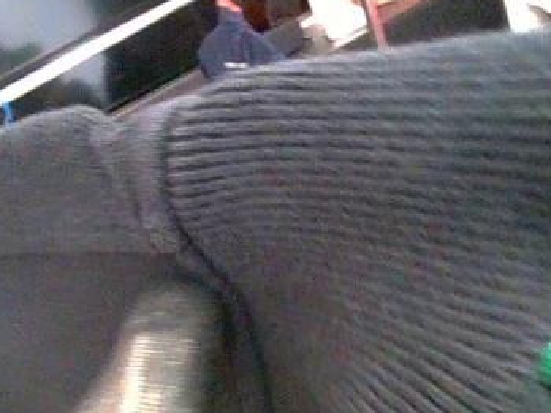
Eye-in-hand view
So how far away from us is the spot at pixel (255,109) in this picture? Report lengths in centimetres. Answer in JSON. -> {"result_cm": 7.4}
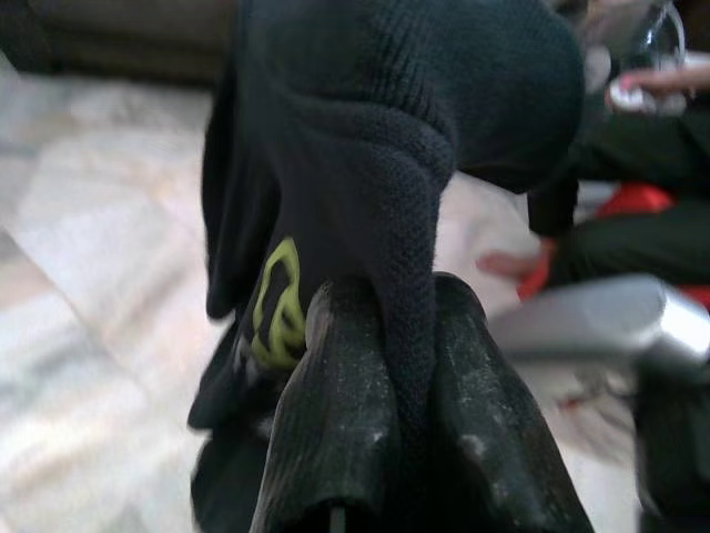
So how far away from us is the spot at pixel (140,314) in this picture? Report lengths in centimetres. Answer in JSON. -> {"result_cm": 98.5}
